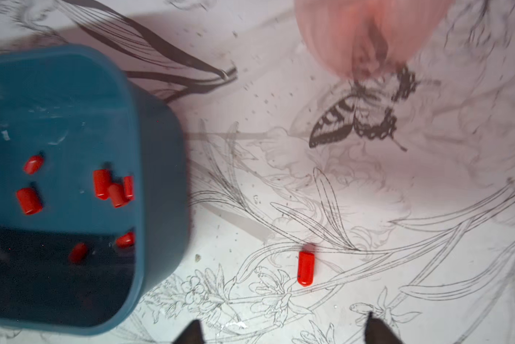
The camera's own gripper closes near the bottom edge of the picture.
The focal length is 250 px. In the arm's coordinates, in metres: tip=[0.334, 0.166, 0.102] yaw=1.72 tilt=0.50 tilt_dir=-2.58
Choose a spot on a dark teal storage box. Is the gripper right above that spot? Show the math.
Dark teal storage box: at (53, 101)
Going straight down, the gripper lands at: (312, 267)
Error right in the picture ≈ -0.223 m
Error up in the picture ≈ 0.122 m
Picture right, in the arm's axes = (cos(yaw), sin(yaw)) = (cos(1.72), sin(1.72)) = (-0.149, 0.989)
Picture up, in the arm's axes = (-sin(yaw), cos(yaw)) = (-0.989, -0.149)
Move = error right × picture right + error up × picture up = -0.223 × (-0.149, 0.989) + 0.122 × (-0.989, -0.149) = (-0.087, -0.239) m
Target = tip + move = (0.334, 0.166) + (-0.087, -0.239) = (0.247, -0.073) m
Distance to move = √((-0.087)² + (-0.239)²) = 0.254 m
Lined up (within 0.02 m)? 0.254 ≥ 0.02, so no
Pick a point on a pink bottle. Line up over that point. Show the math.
Pink bottle: at (366, 20)
Going straight down, the gripper lands at: (312, 267)
Error right in the picture ≈ 0.036 m
Error up in the picture ≈ 0.163 m
Picture right, in the arm's axes = (cos(yaw), sin(yaw)) = (cos(1.72), sin(1.72)) = (-0.149, 0.989)
Picture up, in the arm's axes = (-sin(yaw), cos(yaw)) = (-0.989, -0.149)
Move = error right × picture right + error up × picture up = 0.036 × (-0.149, 0.989) + 0.163 × (-0.989, -0.149) = (-0.167, 0.011) m
Target = tip + move = (0.334, 0.166) + (-0.167, 0.011) = (0.167, 0.177) m
Distance to move = √((-0.167)² + 0.011²) = 0.167 m
Lined up already (within 0.02 m)? 0.167 ≥ 0.02, so no
